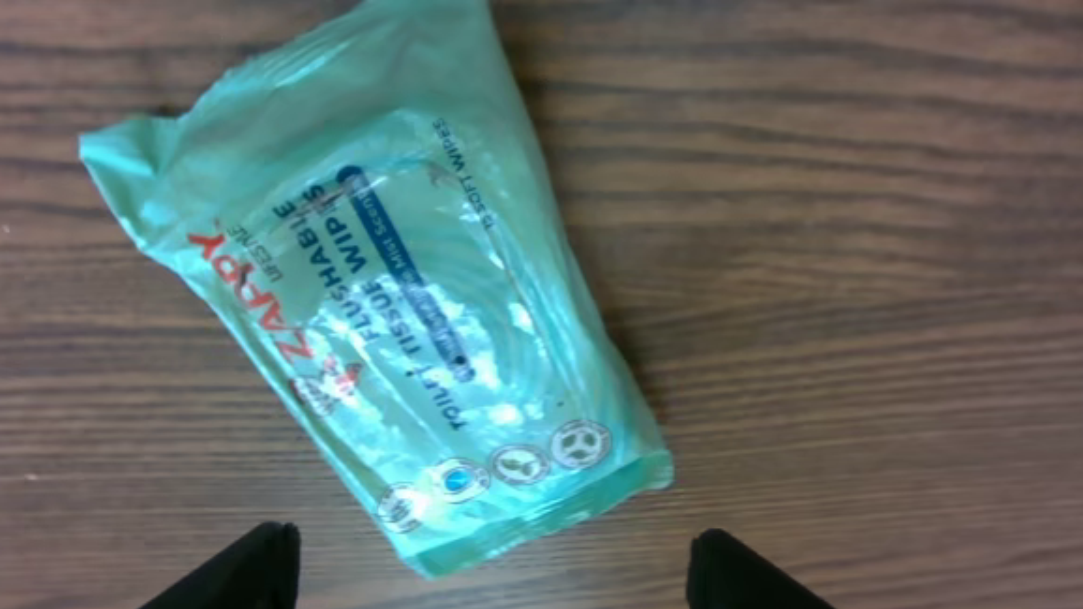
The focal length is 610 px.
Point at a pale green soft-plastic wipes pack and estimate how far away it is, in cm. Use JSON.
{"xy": [340, 197], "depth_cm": 10.7}
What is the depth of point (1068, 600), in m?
0.21
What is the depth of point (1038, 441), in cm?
17.2
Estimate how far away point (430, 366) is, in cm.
12.4
